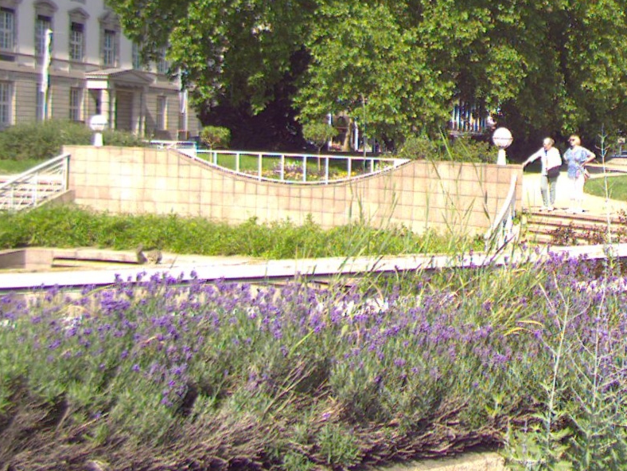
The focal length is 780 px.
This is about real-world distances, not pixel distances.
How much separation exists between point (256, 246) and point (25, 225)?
5376 mm

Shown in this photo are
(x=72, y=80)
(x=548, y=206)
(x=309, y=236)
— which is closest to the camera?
(x=548, y=206)

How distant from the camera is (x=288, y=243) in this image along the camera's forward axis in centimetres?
1748

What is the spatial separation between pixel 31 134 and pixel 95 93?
4314 centimetres

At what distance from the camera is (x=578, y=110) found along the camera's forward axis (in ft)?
121

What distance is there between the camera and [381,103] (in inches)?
1115

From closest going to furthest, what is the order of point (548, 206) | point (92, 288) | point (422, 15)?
point (548, 206), point (92, 288), point (422, 15)

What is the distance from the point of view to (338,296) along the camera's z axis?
15881 mm

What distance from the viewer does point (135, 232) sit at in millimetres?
19212

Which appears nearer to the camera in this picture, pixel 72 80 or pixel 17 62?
pixel 17 62

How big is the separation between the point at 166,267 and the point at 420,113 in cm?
1719

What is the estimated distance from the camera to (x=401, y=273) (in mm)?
12998

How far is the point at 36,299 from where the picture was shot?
19.5 metres

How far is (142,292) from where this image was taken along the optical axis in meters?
15.5

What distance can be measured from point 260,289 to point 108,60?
5354cm

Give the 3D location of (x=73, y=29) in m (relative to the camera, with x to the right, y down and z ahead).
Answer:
(-17.71, -15.11, 63.39)

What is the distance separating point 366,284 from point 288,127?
36354 millimetres

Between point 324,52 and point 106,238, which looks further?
point 324,52

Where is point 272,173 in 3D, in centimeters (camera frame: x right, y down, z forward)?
(-96, -153, 2056)

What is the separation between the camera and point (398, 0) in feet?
113

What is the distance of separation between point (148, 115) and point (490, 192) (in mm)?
58813

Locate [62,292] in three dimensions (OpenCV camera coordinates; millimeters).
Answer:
(-5375, 1146, 19161)

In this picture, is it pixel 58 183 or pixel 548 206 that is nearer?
pixel 548 206
